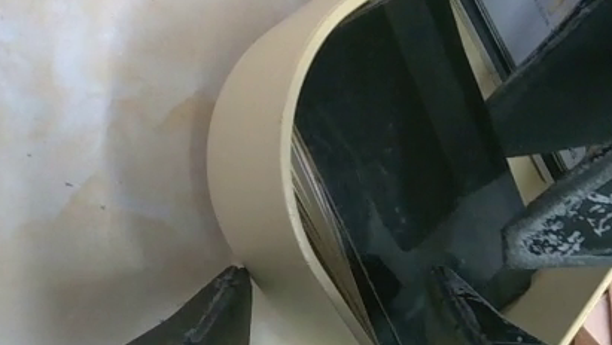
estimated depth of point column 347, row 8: 12.5 cm
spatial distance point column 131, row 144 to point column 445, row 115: 7.7 cm
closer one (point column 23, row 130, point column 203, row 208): point column 23, row 130
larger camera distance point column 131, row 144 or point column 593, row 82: point column 593, row 82
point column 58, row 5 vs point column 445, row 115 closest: point column 58, row 5
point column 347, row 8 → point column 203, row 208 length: 5.9 cm
